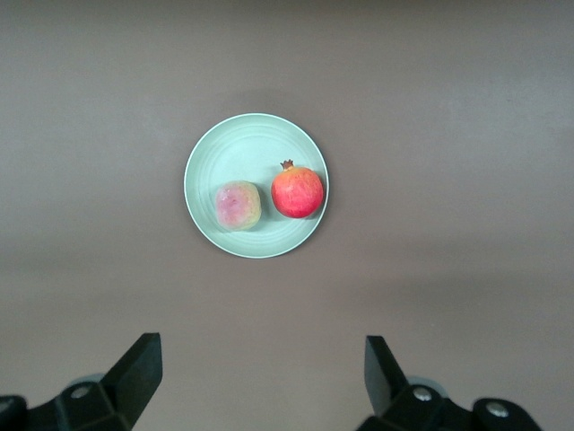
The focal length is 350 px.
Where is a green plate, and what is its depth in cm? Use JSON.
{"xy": [256, 145], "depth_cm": 55.2}
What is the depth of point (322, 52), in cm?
53.9
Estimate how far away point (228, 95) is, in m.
0.55
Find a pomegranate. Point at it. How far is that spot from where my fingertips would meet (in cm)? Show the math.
Where the fingertips would meet: at (266, 343), depth ≈ 16.4 cm
Pomegranate: at (297, 191), depth ≈ 49.2 cm
Ahead = object depth − fingertip depth = 49.2 − 16.4 = 32.8 cm
Right of the fingertips ≈ 2.2 cm
Down from the fingertips ≈ -9.5 cm
Distance = √(ahead² + right² + down²) = √(32.8² + 2.2² + (-9.5)²) = 34.2 cm
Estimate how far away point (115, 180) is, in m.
0.57
